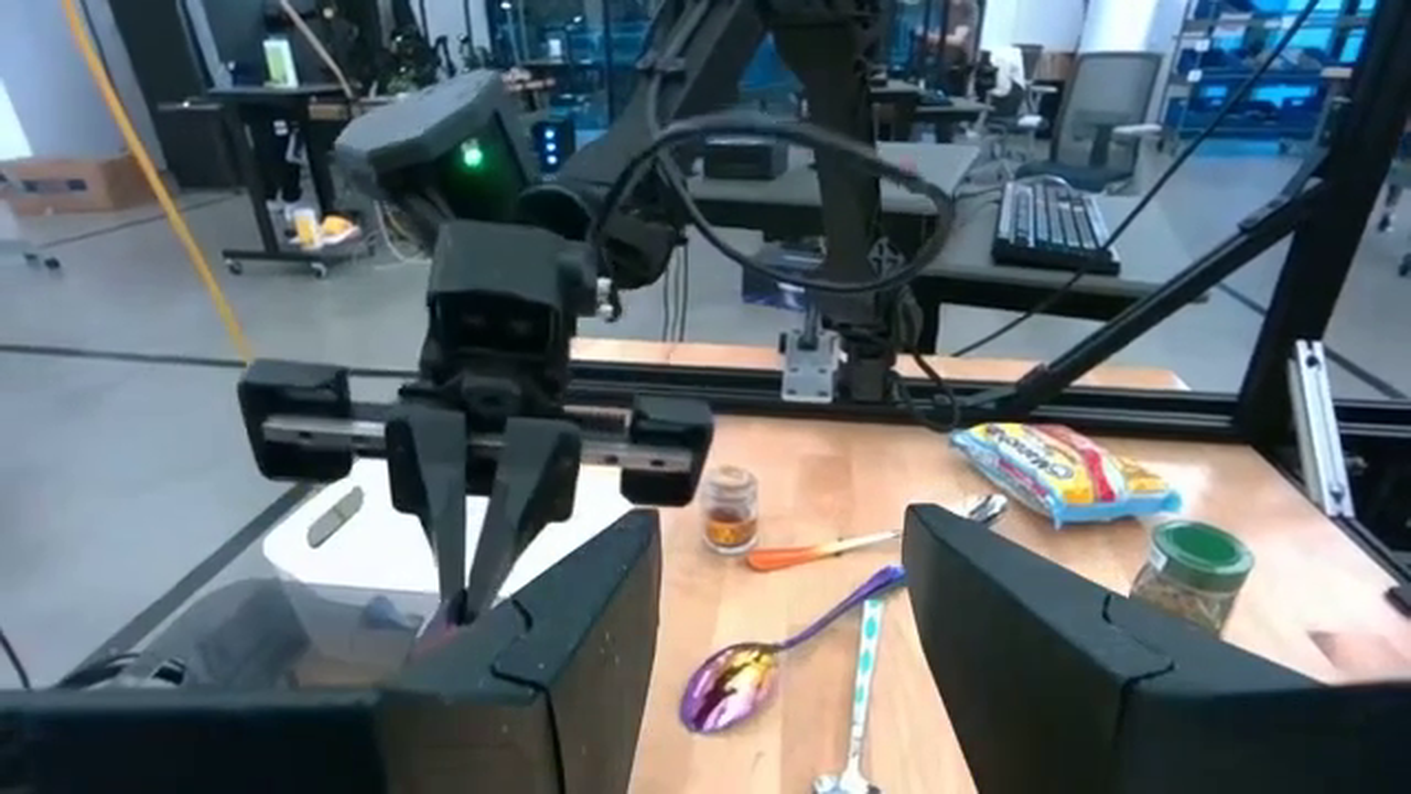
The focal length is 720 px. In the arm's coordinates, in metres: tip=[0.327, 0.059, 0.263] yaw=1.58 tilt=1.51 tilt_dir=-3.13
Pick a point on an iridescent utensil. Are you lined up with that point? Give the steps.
Iridescent utensil: pixel (733, 682)
Where the gripper would land if lowered vertically: below the picture
Error right in the picture: about -0.003 m
Error up in the picture: about 0.218 m
Picture right, in the arm's axes = (cos(yaw), sin(yaw)) = (cos(1.58), sin(1.58)) = (-0.009, 1.000)
Picture up, in the arm's axes = (-sin(yaw), cos(yaw)) = (-1.000, -0.009)
Move = error right * picture right + error up * picture up = -0.003 * (-0.009, 1.000) + 0.218 * (-1.000, -0.009) = (-0.218, -0.005) m
Goal = tip + move = (0.327, 0.059) + (-0.218, -0.005) = (0.109, 0.054) m
Distance to move = sqrt((-0.218)^2 + (-0.005)^2) = 0.218 m
Lined up (within 0.02 m)? 0.218 >= 0.02, so no
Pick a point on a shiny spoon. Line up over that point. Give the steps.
Shiny spoon: pixel (777, 559)
Where the gripper would land if lowered vertically: below the picture
Error right in the picture: about 0.032 m
Error up in the picture: about 0.334 m
Picture right, in the arm's axes = (cos(yaw), sin(yaw)) = (cos(1.58), sin(1.58)) = (-0.009, 1.000)
Picture up, in the arm's axes = (-sin(yaw), cos(yaw)) = (-1.000, -0.009)
Move = error right * picture right + error up * picture up = 0.032 * (-0.009, 1.000) + 0.334 * (-1.000, -0.009) = (-0.334, 0.029) m
Goal = tip + move = (0.327, 0.059) + (-0.334, 0.029) = (-0.007, 0.088) m
Distance to move = sqrt((-0.334)^2 + 0.029^2) = 0.335 m
Lined up before the move (within 0.02 m)? 0.335 >= 0.02, so no
